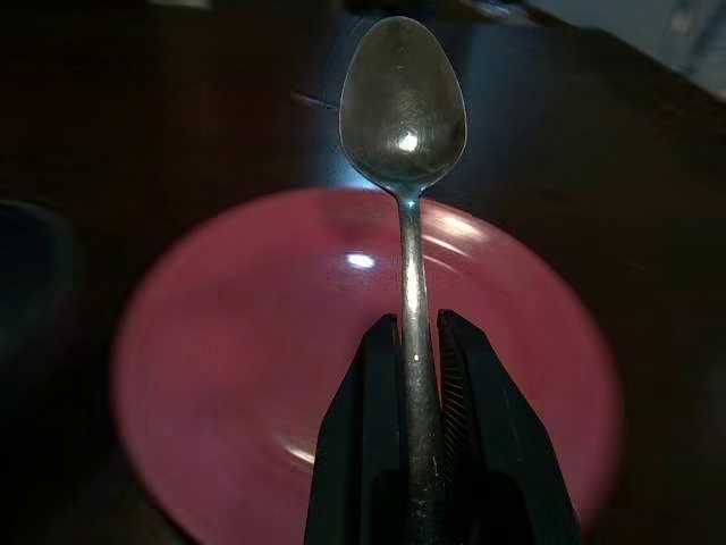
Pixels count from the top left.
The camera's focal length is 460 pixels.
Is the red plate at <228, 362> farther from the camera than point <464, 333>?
yep
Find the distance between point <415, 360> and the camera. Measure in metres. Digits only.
0.091
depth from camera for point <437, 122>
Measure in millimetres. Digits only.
134
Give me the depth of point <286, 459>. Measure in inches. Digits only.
6.2
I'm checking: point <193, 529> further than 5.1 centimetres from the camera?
yep
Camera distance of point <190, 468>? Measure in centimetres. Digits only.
14.3
